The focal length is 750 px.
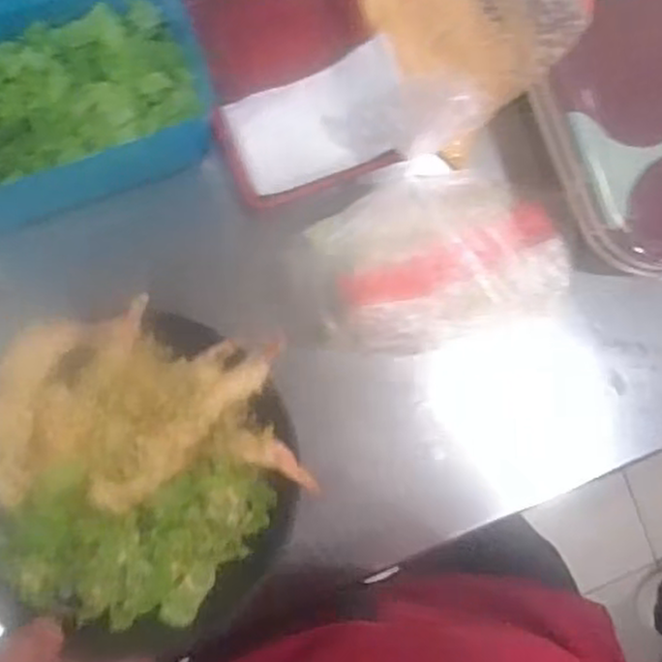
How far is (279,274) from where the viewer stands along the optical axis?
1.781 feet

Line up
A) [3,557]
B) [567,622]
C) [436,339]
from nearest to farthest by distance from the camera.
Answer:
1. [3,557]
2. [436,339]
3. [567,622]

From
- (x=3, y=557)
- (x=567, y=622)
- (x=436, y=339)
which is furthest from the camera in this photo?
(x=567, y=622)

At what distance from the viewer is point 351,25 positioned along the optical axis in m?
0.570

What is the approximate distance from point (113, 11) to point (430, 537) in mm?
411

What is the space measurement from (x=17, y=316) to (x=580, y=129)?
0.425 meters

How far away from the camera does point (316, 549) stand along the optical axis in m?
0.529

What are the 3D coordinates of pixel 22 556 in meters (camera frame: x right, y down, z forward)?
(-0.163, 0.121, 0.410)

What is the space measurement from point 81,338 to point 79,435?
0.053 metres

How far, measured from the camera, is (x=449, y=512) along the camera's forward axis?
53.6cm

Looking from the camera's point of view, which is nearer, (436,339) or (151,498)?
(151,498)

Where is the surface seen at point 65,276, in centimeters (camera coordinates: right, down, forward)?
(-19.2, -3.9, 56.6)

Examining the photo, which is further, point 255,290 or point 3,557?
point 255,290

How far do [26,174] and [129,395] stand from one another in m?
0.173

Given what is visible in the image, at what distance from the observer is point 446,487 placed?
0.539 m

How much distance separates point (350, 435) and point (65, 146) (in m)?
0.267

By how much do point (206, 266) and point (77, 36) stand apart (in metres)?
0.166

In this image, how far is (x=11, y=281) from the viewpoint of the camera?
1.872 ft

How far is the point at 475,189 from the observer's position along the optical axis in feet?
1.569

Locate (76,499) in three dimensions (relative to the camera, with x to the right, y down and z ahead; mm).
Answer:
(-138, 93, 420)

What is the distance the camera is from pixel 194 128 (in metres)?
0.492

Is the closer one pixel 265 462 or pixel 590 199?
pixel 265 462

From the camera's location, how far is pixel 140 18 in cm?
50.3
